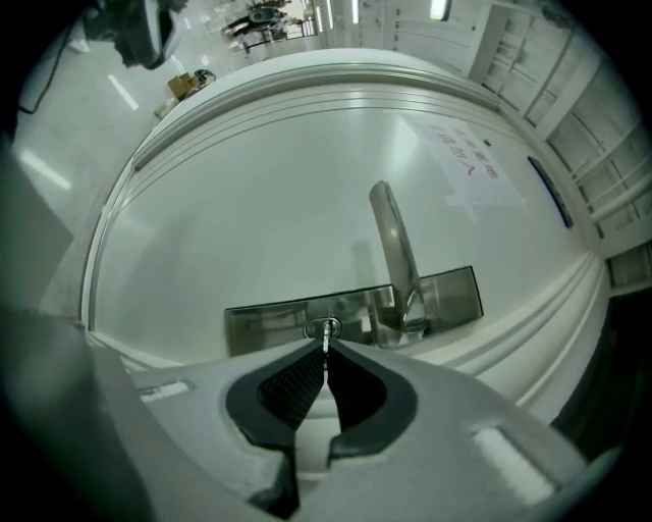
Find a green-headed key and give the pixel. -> I'd need a view that shows the green-headed key, and this one doesn't.
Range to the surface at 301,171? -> around 0.228 meters
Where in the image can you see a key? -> 325,346
